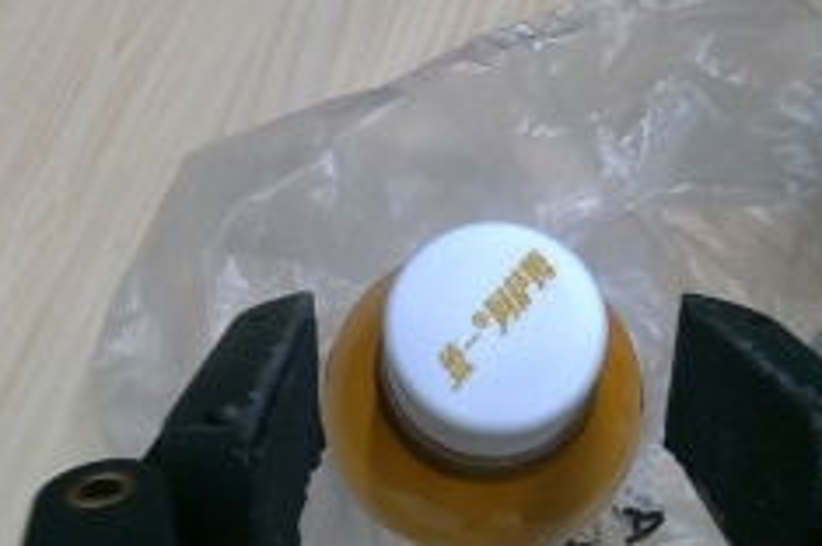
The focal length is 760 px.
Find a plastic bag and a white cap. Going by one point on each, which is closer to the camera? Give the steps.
Plastic bag: pixel (645, 124), depth ≈ 27.0 cm
White cap: pixel (494, 313), depth ≈ 9.9 cm
Comparison: 9.9 < 27.0
Closer: white cap
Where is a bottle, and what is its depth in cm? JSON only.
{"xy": [484, 372], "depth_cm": 9.6}
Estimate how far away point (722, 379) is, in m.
0.089
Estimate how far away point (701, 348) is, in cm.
9.5
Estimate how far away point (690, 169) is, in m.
0.283
